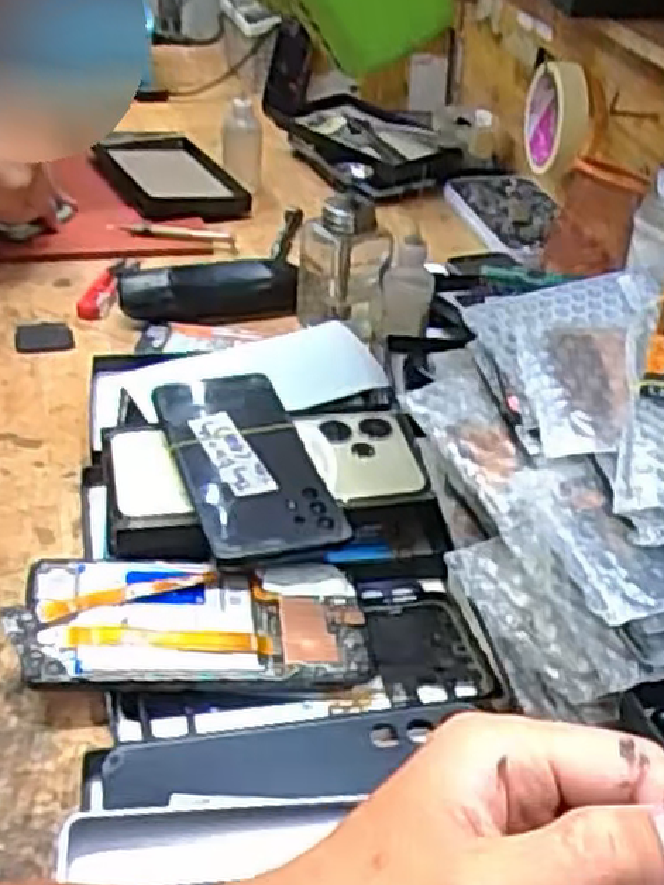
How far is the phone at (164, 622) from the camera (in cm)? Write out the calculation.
Opposite edges: (1, 622), (365, 624)
Physical span across the view ≈ 17.4 cm
Span in pixels = √((365 − 1)² + (624 − 622)²) = 364 px
Focal length ≈ 1060 px
Depth = focal length × physical span / span in pixels = 1060 × 17.4 / 364 = 50.7 cm
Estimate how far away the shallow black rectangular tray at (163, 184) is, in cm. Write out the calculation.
Opposite edges: (93, 149), (250, 211)
Physical span across the view ≈ 15.8 cm
Span in pixels = √((250 − 93)² + (211 − 149)²) = 169 px
Depth = focal length × physical span / span in pixels = 1060 × 15.8 / 169 = 99.1 cm
